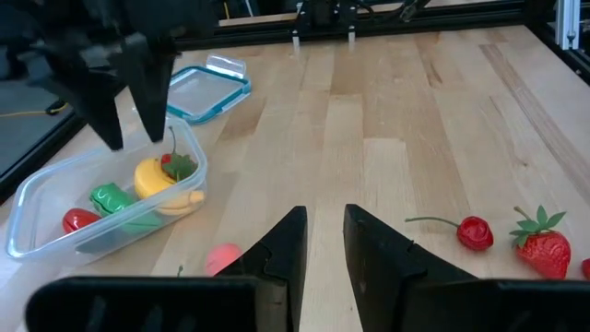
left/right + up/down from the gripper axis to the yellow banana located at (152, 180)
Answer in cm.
left 15.9, then down 5.9
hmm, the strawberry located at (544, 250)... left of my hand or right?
right
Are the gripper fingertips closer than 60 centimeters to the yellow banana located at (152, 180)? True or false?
true
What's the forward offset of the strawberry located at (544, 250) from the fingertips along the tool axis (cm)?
8.1
